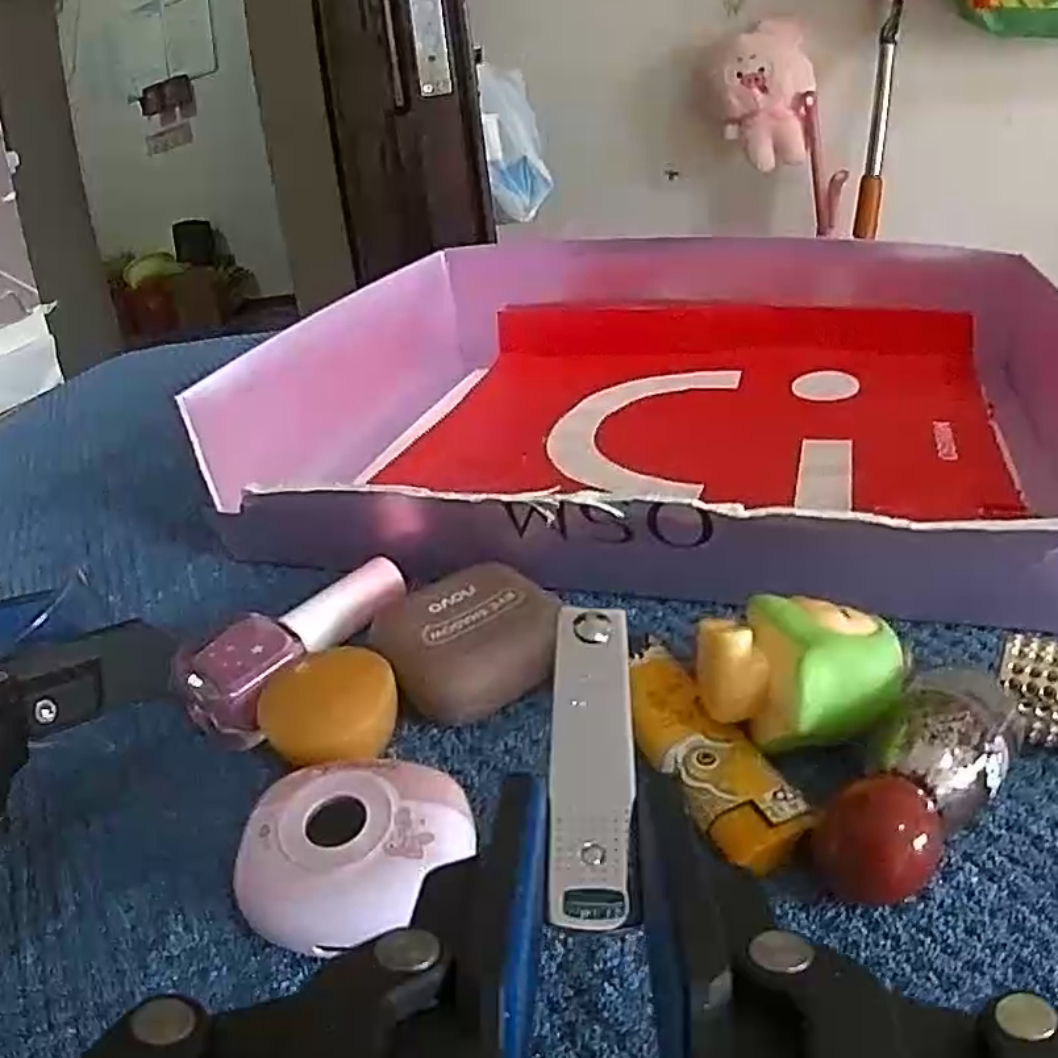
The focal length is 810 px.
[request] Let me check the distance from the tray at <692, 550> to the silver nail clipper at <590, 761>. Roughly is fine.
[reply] 11 cm
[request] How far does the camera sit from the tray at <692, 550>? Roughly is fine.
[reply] 22 cm
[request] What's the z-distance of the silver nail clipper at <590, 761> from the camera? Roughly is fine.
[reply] 12 cm
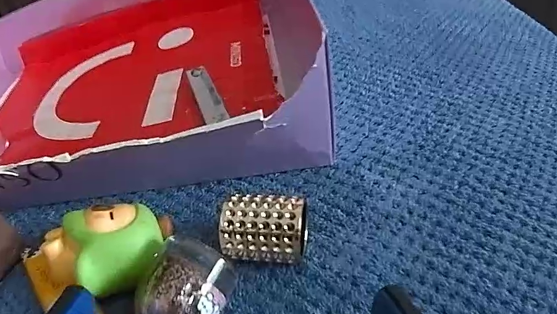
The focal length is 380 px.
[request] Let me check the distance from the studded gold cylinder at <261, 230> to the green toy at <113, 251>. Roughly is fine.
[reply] 5 cm
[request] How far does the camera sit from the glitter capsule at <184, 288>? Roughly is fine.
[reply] 12 cm
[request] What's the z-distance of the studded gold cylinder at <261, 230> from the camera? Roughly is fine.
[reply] 13 cm
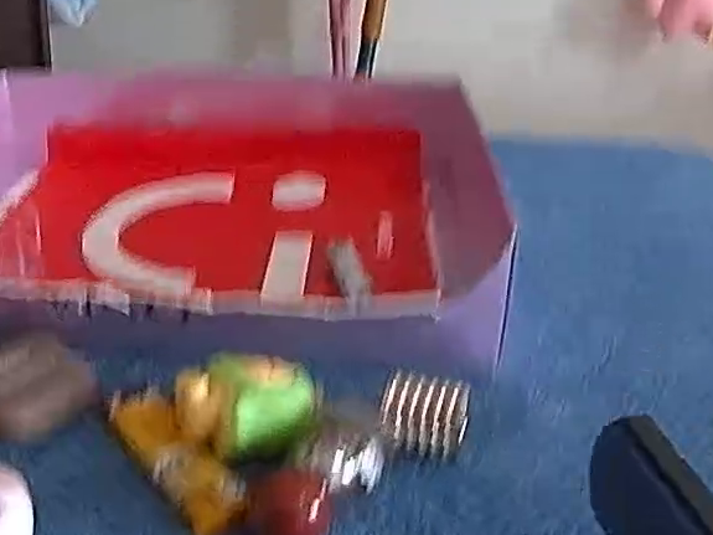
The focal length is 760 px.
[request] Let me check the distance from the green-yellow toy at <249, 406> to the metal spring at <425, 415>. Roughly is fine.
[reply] 6 cm
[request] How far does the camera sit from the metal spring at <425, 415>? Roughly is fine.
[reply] 25 cm
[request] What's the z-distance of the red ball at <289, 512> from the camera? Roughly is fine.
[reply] 21 cm
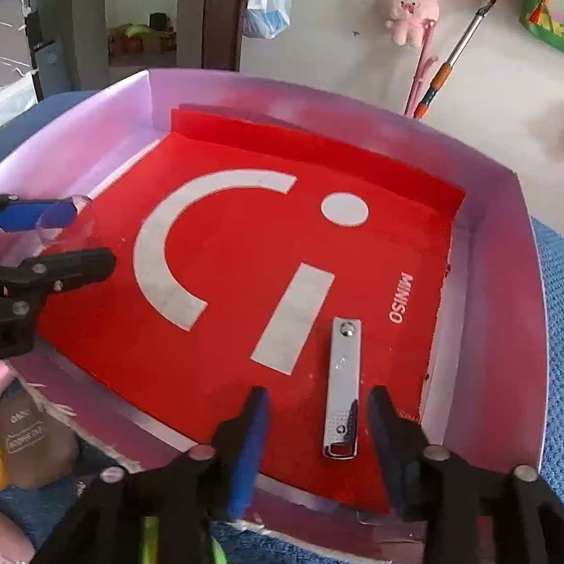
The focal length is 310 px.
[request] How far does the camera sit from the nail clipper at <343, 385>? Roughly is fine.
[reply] 13 cm
